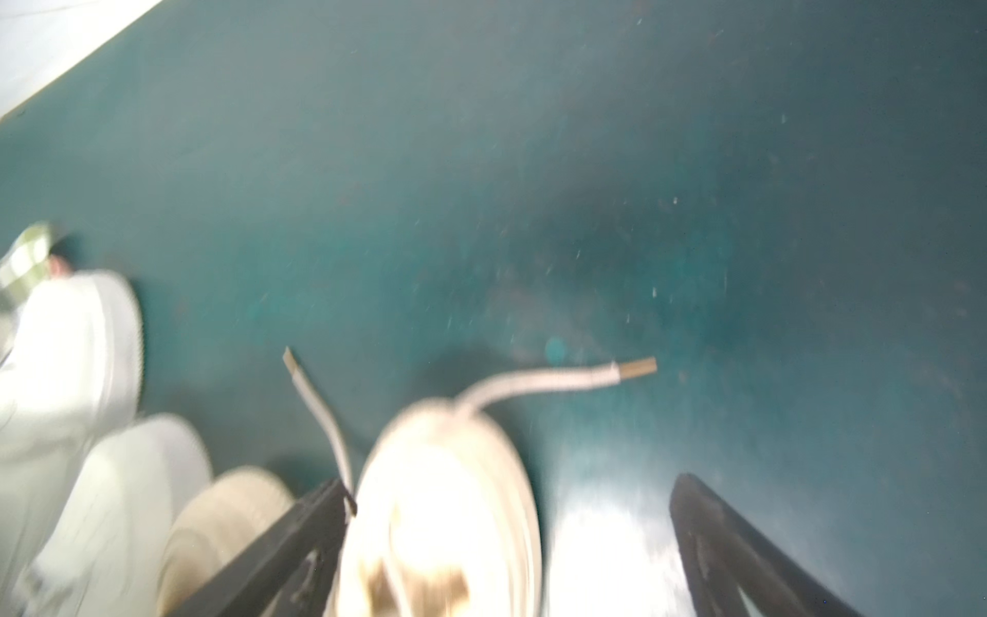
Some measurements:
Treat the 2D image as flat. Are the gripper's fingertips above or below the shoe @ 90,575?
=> above
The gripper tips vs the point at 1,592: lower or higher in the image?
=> higher
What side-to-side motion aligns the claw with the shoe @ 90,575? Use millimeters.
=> left by 276
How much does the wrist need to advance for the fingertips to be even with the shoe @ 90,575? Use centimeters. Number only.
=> 6.9
